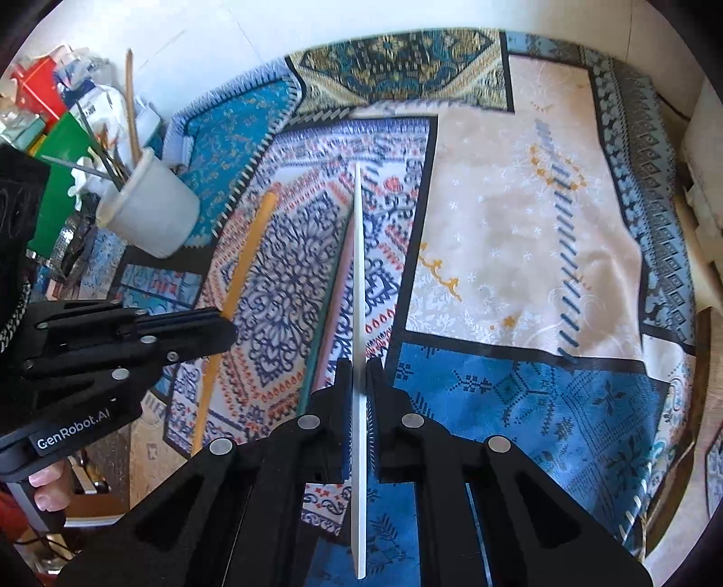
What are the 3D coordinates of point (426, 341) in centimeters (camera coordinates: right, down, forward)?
(3.9, 2.3, 14.6)

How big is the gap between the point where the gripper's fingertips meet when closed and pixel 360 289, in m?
0.042

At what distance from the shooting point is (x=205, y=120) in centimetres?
33.6

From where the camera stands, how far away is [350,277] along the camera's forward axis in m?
0.171

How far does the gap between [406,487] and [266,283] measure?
0.523 ft

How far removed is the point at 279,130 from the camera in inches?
10.23

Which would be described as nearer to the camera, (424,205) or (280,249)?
(424,205)

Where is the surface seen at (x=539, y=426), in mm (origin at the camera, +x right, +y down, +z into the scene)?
(98, 67, 111)

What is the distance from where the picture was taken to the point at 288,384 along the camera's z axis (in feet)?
0.529

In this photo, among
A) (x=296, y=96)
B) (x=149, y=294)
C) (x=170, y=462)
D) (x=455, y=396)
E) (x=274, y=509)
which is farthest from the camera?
(x=296, y=96)

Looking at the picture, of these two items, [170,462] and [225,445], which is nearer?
[225,445]

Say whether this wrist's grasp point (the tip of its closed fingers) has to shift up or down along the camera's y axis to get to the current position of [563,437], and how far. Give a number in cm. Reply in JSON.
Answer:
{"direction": "down", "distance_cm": 3.8}

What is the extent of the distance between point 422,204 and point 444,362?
0.337 ft

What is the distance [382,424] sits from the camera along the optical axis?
78 mm

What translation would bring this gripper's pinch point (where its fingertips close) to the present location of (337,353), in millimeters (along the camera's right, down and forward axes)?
(-10, -5, 28)

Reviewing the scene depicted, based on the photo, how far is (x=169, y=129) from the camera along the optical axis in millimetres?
297

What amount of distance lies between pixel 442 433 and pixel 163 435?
0.232 m

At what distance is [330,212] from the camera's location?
19.6 cm

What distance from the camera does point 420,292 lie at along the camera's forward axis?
0.506ft

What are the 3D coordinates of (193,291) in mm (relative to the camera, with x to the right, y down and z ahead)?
(-140, -6, 215)

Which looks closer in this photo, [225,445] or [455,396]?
[225,445]

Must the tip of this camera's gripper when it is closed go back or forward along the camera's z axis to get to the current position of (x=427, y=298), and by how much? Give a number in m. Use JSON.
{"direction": "forward", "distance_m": 0.023}

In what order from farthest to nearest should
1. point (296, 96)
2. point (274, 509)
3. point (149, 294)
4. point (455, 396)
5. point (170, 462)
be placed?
point (296, 96) → point (149, 294) → point (170, 462) → point (455, 396) → point (274, 509)

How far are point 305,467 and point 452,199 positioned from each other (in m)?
0.172

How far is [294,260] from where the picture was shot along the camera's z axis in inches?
7.54

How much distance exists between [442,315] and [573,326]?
0.080 m

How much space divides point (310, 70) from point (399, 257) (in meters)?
0.264
